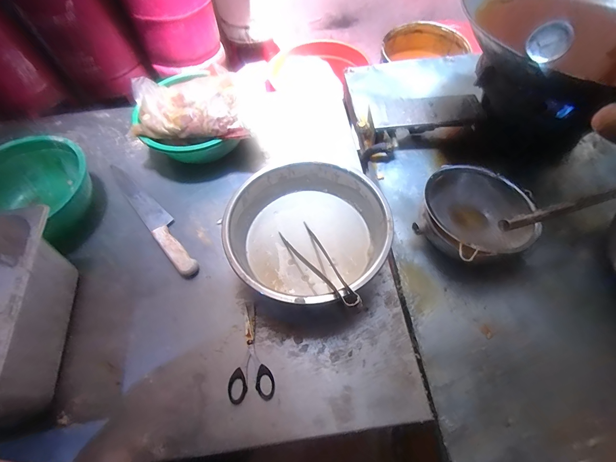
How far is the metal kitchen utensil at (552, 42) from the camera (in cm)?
42.0
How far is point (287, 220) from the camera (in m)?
0.484
